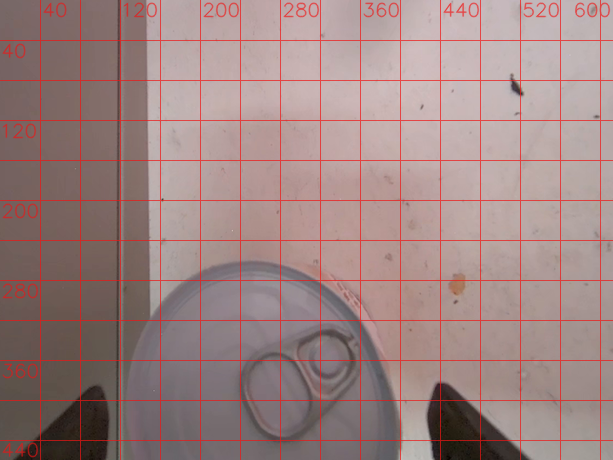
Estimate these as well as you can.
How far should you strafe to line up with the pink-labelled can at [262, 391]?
0.1 cm right

